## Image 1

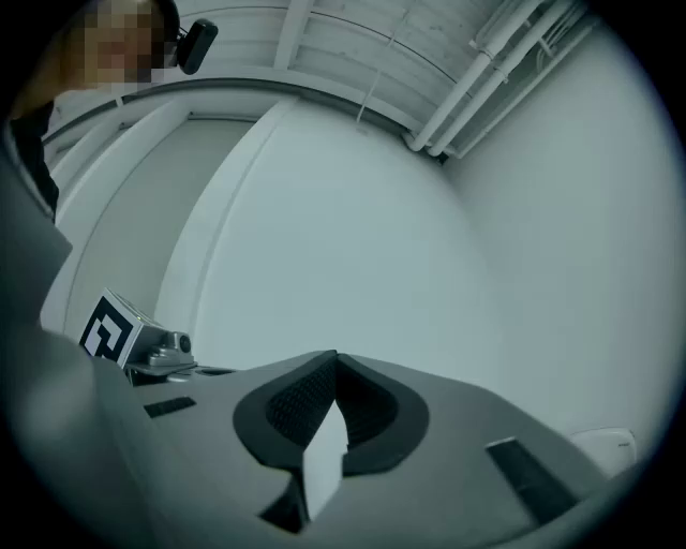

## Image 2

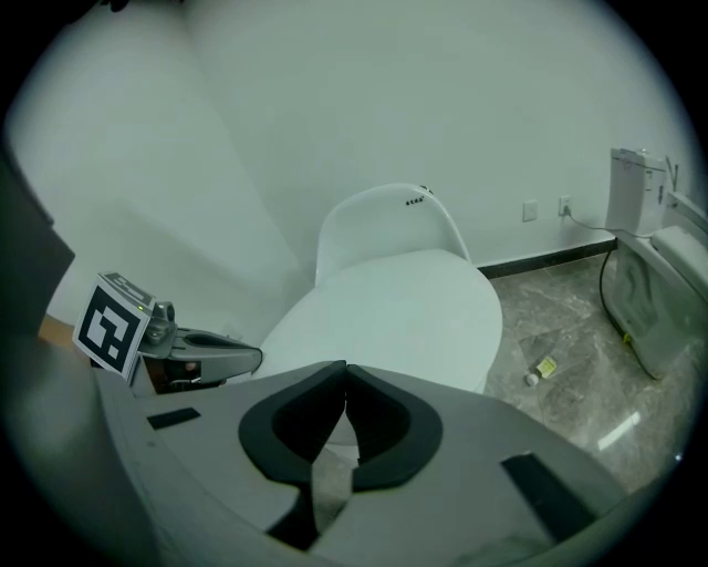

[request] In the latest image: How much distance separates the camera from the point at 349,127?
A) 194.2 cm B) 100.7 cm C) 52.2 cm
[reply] C) 52.2 cm
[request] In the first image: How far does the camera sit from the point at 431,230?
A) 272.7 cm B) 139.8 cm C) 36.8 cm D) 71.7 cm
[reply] D) 71.7 cm
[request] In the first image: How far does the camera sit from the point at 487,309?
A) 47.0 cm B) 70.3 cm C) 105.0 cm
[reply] B) 70.3 cm
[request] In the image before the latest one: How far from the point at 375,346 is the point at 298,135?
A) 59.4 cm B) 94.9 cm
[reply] B) 94.9 cm
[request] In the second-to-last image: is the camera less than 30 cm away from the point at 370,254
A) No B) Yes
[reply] A) No
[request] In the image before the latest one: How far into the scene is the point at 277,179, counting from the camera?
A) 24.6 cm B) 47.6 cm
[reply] B) 47.6 cm
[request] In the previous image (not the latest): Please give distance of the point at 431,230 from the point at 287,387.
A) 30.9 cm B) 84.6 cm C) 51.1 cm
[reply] B) 84.6 cm
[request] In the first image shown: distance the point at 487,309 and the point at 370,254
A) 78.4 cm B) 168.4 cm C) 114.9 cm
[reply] A) 78.4 cm
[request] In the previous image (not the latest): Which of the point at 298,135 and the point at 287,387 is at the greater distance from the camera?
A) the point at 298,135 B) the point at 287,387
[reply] A) the point at 298,135
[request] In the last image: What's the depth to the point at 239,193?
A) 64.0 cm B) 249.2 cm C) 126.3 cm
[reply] A) 64.0 cm
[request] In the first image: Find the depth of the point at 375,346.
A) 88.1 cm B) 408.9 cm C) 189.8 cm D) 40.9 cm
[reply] D) 40.9 cm
